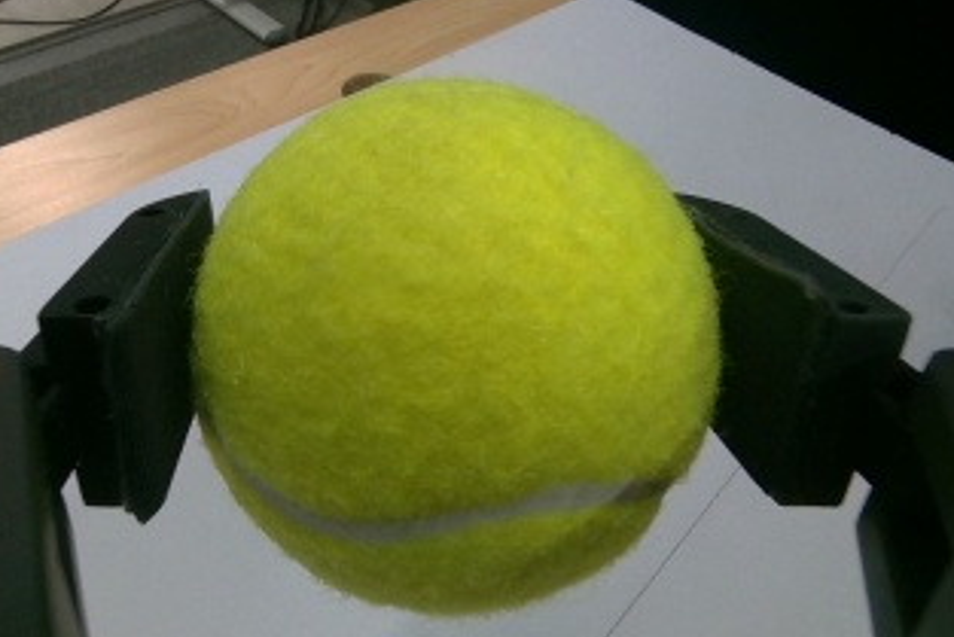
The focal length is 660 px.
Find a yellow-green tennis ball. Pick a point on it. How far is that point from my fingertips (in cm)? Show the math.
Where the fingertips would meet: at (421, 267), depth ≈ 10.8 cm
Yellow-green tennis ball: at (458, 358), depth ≈ 7.0 cm
Ahead = object depth − fingertip depth = 7.0 − 10.8 = -3.8 cm
Right of the fingertips ≈ 0.2 cm
Down from the fingertips ≈ 1.1 cm
Straight-line distance = √(ahead² + right² + down²) = √((-3.8)² + 0.2² + 1.1²) = 4.0 cm
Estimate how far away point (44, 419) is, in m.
0.073
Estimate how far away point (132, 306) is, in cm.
7.8
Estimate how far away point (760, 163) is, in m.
0.425
